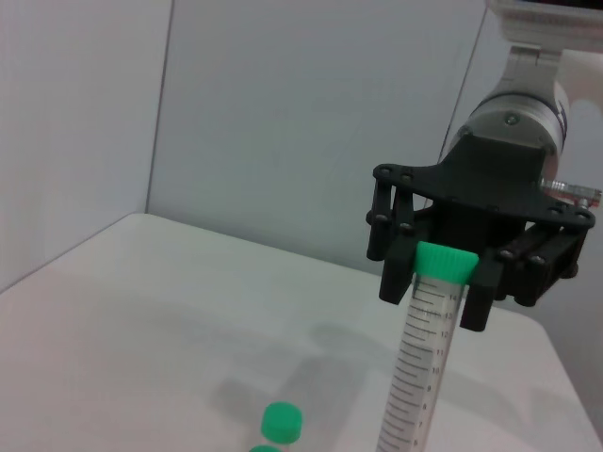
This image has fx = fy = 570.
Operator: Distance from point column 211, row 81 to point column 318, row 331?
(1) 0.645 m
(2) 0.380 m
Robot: 2
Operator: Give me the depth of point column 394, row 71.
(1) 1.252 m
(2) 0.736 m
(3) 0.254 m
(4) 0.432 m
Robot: 2
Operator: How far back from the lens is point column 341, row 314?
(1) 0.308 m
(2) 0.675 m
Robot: 2
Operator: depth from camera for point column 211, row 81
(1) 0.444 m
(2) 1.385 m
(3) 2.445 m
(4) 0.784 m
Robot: 4
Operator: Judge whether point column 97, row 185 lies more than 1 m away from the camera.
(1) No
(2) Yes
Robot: 1
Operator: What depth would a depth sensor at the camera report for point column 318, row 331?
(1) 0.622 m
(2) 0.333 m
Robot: 1
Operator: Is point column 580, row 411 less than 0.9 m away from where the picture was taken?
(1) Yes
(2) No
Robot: 1
